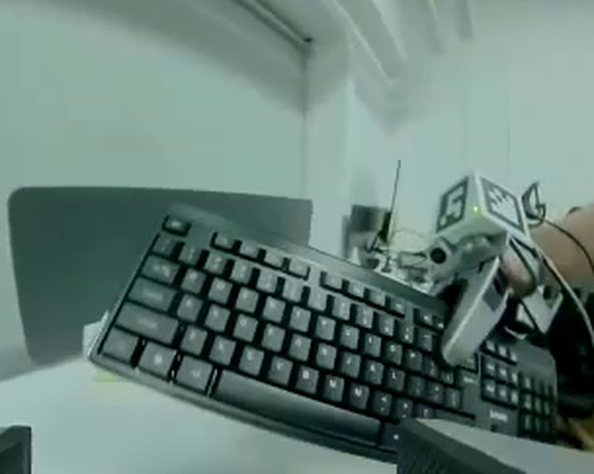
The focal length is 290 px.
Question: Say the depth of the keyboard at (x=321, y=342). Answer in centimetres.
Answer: 19.4 cm.

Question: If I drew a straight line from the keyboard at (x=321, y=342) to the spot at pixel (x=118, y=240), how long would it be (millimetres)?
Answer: 324 mm.

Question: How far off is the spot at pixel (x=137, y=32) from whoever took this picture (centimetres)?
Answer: 62.1 cm.

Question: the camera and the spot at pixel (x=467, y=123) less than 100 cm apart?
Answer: No.

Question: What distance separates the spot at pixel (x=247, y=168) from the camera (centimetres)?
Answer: 106.6 cm.

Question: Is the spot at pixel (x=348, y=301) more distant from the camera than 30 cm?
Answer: No.

